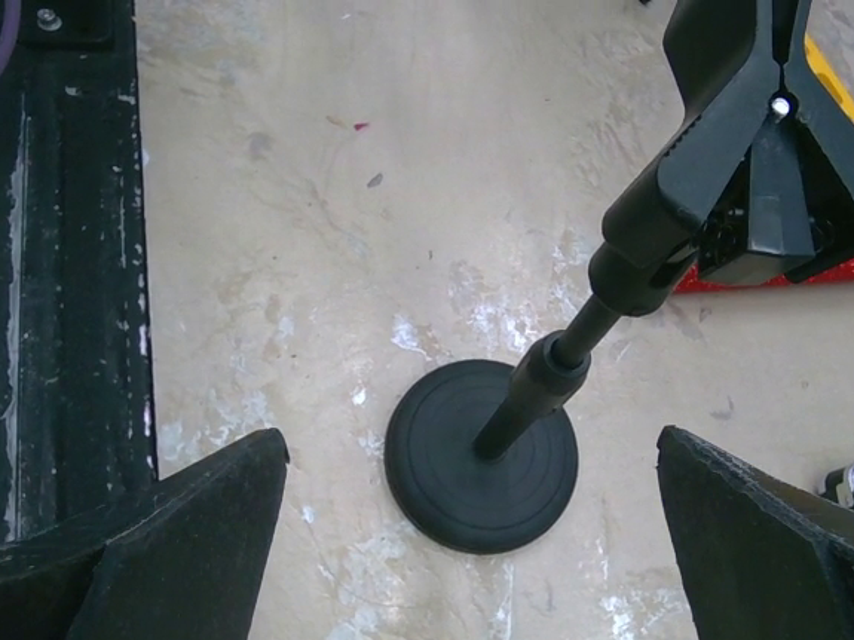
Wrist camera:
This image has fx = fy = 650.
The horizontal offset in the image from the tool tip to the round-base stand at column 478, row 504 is 0.4 centimeters to the right.
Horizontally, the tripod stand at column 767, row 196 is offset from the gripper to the right.
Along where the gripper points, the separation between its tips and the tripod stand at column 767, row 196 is 2.1 centimeters.
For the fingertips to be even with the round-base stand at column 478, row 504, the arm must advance 9.9 centimeters.
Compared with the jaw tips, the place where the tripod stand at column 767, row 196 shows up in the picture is higher.
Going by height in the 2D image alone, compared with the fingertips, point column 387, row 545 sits lower.
